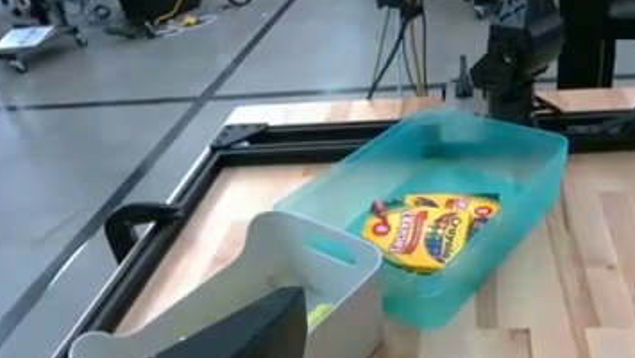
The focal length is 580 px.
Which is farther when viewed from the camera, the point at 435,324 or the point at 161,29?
the point at 161,29

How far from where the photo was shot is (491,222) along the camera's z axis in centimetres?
46.2

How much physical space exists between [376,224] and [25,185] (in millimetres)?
2447

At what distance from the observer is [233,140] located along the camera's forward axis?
0.79 metres

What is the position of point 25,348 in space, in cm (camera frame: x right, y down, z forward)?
(-81.5, 48.5, 178.9)

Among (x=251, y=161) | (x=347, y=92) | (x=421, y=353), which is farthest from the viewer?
(x=347, y=92)

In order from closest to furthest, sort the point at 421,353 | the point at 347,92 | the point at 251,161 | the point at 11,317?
1. the point at 421,353
2. the point at 251,161
3. the point at 11,317
4. the point at 347,92

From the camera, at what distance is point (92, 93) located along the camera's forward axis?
346.3 centimetres

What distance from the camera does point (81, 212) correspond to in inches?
93.97

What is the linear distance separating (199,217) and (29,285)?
5.284 feet

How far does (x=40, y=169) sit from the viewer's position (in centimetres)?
277.4

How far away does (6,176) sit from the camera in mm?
2776

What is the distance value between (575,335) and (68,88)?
360.5cm

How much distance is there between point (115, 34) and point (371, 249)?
14.278 feet

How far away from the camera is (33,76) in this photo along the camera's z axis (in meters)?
3.90

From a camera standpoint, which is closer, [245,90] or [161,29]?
[245,90]

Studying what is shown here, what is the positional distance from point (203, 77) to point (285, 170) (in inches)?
110.04

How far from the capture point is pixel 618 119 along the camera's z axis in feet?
2.12

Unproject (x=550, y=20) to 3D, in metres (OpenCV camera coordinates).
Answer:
(0.247, -0.169, 0.591)

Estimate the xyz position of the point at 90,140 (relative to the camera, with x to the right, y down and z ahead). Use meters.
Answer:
(-1.038, -0.174, 2.948)

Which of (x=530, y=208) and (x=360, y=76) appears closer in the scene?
(x=530, y=208)

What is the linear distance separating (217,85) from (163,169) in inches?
33.16

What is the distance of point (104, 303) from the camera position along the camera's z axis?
0.56m
